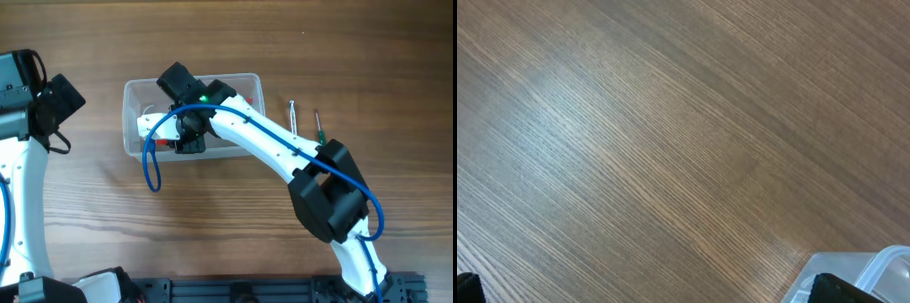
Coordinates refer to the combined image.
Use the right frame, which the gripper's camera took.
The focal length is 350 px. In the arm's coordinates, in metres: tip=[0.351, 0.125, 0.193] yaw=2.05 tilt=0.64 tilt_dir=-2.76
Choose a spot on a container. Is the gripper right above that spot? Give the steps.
Container: pixel (904, 278)
Going straight down, the gripper lands at: (630, 250)
Offset right in the image ≈ 0.252 m
Offset up in the image ≈ -0.024 m
Image right, in the arm's axes = (cos(yaw), sin(yaw)) = (cos(2.05), sin(2.05)) = (-0.461, 0.887)
Image up, in the arm's axes = (-sin(yaw), cos(yaw)) = (-0.887, -0.461)
Move = offset right · image right + offset up · image up = 0.252 · (-0.461, 0.887) + (-0.024) · (-0.887, -0.461) = (-0.095, 0.235) m
Target = tip + move = (0.351, 0.125) + (-0.095, 0.235) = (0.256, 0.360) m
Distance to move = √((-0.095)² + 0.235²) = 0.253 m
Lined up (within 0.02 m)? 0.253 ≥ 0.02, so no
